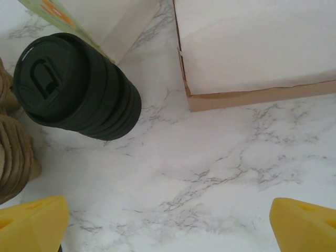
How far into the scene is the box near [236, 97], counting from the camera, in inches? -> 8.4 inches.
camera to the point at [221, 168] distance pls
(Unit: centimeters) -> 24.3 centimeters.
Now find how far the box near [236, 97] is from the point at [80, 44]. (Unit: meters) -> 0.157 meters.
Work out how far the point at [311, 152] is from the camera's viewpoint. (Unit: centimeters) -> 23.0 centimeters.
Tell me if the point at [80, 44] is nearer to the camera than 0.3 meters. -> Yes.
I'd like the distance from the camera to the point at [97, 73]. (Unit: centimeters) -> 18.2 centimeters.
